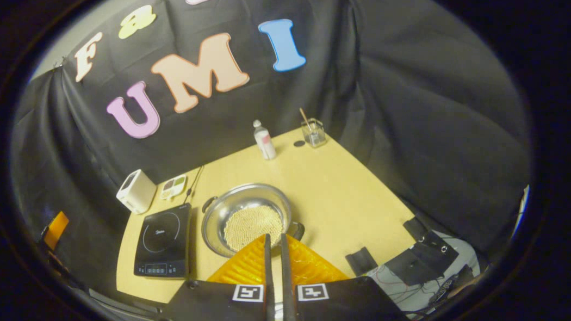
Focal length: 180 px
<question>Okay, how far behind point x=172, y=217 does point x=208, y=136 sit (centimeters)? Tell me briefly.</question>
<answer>Around 29.2 cm, I think.</answer>
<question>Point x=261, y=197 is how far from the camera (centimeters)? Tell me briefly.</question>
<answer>It's 54.5 cm away.</answer>
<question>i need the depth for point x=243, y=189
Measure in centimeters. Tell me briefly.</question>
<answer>About 53.8 cm from the camera.</answer>
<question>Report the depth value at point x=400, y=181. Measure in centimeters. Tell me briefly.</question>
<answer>Its depth is about 94.8 cm.</answer>
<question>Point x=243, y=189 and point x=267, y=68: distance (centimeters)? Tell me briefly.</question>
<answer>Somewhere around 60.7 cm.</answer>
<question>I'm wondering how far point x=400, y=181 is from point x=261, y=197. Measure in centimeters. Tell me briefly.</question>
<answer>The distance is about 91.6 cm.</answer>
